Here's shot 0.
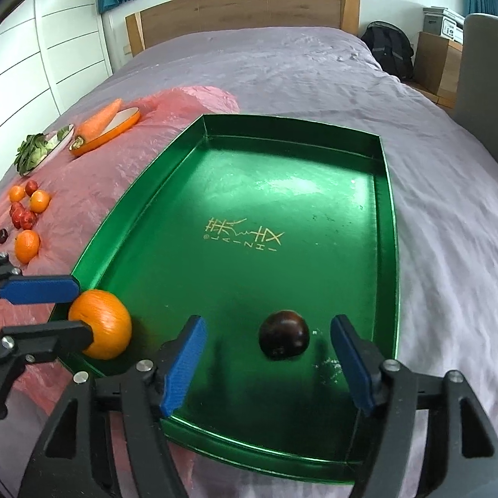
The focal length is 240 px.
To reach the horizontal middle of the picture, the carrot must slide right.
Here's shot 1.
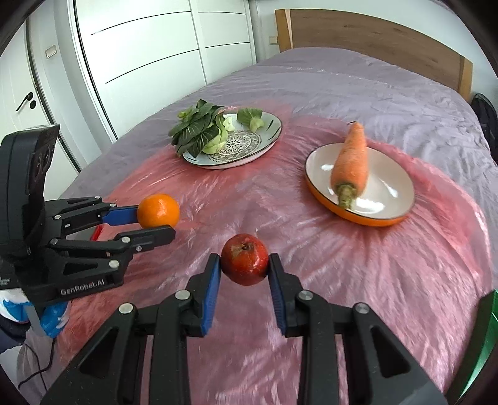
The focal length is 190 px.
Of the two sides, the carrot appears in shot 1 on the right.
